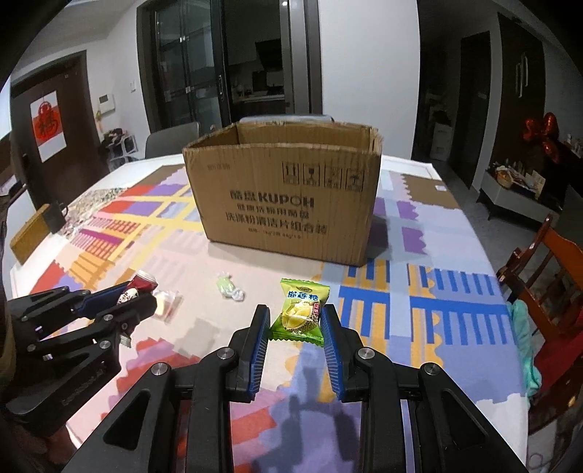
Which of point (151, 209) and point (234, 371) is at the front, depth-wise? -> point (234, 371)
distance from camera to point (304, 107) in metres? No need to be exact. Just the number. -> 1.32
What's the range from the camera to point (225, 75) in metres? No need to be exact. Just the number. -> 1.22
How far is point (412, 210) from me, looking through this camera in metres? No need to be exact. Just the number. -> 0.38
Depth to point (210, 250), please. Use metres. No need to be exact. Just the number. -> 0.32
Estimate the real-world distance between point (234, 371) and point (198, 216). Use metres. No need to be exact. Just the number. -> 0.38
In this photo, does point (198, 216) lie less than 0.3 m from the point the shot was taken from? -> No
